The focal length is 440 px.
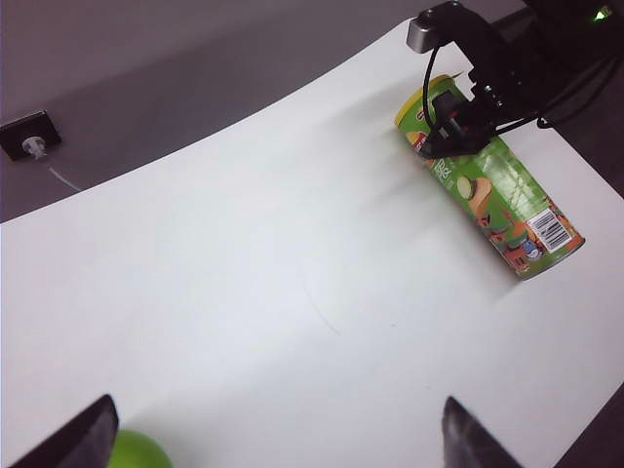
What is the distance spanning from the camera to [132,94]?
0.80 m

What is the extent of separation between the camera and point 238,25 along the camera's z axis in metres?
0.82

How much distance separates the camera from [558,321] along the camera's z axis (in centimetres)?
43.3

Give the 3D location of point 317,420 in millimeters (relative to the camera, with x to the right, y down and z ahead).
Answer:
(-2, 150, 358)

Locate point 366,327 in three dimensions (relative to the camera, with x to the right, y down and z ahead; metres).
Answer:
(0.041, 0.083, 0.397)

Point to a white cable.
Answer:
[39,150]

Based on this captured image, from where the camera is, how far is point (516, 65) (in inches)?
13.54

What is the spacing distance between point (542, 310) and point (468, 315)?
3.12 inches

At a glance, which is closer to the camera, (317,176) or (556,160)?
(317,176)

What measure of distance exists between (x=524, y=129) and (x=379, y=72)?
0.605ft

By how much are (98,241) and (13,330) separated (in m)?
0.09

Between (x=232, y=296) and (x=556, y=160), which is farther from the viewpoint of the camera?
(x=556, y=160)

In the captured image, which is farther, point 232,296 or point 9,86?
point 9,86

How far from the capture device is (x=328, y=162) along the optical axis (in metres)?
0.46

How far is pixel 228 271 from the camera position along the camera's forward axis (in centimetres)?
39.6

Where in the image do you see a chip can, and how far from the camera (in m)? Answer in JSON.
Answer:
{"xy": [491, 189], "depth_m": 0.412}

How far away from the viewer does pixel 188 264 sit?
1.285 ft

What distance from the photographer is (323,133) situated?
1.557ft

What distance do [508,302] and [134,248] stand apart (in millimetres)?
353

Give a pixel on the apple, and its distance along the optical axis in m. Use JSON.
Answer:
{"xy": [137, 451], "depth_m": 0.279}
